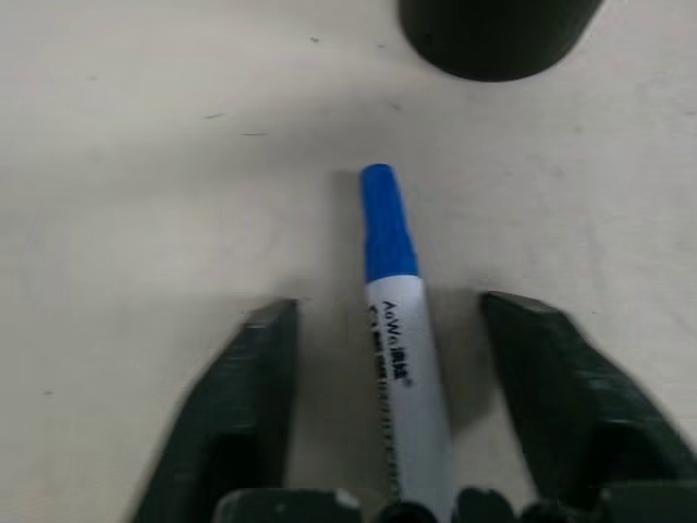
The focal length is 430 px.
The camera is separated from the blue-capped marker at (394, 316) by 3.9 inches.
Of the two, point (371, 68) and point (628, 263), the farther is point (371, 68).
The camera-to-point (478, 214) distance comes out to 4.6 inches.
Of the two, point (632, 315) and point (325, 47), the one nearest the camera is point (632, 315).
